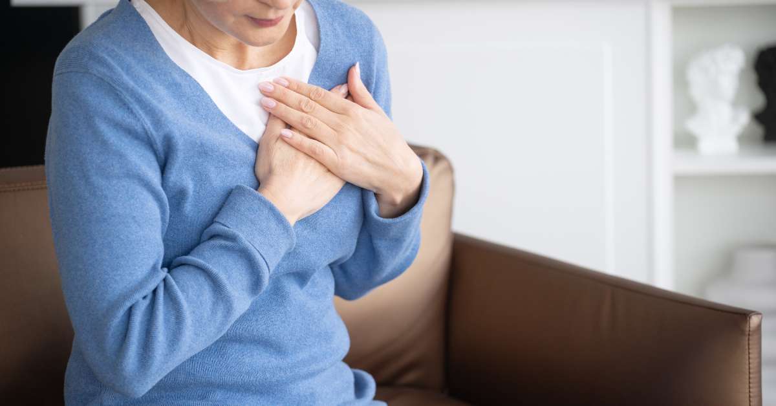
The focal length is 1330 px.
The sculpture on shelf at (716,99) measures 11 centimeters across.
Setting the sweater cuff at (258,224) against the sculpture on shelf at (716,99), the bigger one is the sculpture on shelf.
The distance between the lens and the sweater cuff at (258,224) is 141 centimeters.
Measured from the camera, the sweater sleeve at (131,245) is 134 centimeters away.
